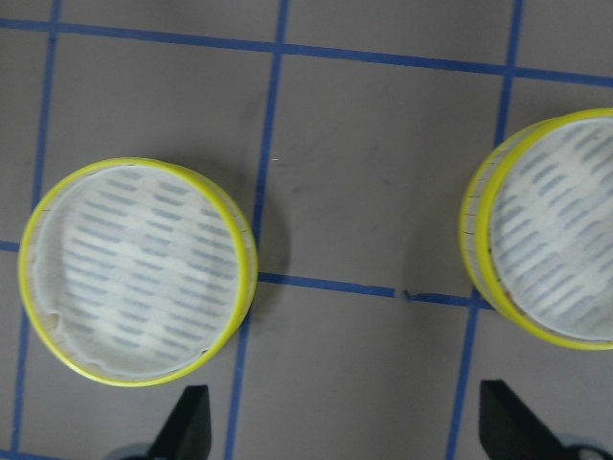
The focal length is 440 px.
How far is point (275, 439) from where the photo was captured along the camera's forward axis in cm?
48.3

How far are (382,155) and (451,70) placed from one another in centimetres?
11.0

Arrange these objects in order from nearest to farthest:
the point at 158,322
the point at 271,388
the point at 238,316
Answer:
the point at 238,316
the point at 158,322
the point at 271,388

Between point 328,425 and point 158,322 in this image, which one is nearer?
point 158,322

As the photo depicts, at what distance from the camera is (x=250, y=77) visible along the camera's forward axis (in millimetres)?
458

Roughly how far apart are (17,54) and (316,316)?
424 mm

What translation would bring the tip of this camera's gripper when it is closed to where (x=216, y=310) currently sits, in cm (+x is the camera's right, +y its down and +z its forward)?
(-10.7, 2.4, 28.7)

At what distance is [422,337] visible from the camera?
1.541 feet

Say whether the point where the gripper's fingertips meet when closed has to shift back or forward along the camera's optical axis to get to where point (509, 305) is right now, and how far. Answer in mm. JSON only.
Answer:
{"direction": "forward", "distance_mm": 248}

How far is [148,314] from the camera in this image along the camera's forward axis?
44.8 cm

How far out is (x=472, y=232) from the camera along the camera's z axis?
41.8 cm

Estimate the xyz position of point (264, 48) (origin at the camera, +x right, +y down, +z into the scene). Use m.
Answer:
(-0.049, -0.184, 0.456)

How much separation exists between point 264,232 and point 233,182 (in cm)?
6.2

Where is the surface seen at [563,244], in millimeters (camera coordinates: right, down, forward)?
(250, 18, 439)

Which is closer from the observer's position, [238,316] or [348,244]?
[238,316]

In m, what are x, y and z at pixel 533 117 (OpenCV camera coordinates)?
(0.226, -0.112, 0.453)

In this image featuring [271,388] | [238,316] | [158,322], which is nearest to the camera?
[238,316]

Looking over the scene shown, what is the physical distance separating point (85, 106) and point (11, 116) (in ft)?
0.276

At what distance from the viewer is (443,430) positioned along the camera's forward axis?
0.475 meters

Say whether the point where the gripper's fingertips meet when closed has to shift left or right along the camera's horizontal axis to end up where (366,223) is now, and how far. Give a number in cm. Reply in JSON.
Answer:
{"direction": "right", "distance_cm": 4.6}

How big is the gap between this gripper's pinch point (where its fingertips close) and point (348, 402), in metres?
0.344

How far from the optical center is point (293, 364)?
47.7 centimetres

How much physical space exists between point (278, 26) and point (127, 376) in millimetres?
381

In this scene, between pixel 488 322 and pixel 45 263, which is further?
pixel 488 322

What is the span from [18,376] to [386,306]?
16.31 inches

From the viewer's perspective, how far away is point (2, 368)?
1.608ft

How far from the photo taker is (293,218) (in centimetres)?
46.6
